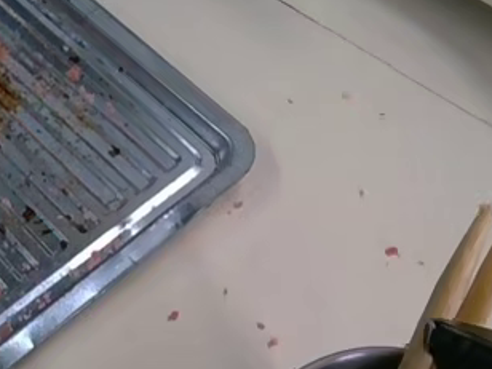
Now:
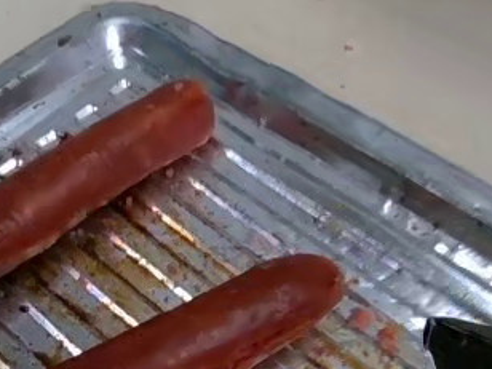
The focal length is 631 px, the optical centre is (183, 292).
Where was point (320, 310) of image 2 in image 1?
out of view
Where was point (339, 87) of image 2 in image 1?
out of view
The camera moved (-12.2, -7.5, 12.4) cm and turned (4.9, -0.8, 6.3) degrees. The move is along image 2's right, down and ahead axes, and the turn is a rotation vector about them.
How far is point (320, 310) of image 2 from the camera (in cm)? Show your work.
Match in image 1: out of view, so can't triangulate
Depth by eye ≈ 11.8 cm
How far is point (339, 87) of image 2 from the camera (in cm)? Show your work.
Match in image 1: out of view, so can't triangulate
Depth by eye ≈ 17.4 cm
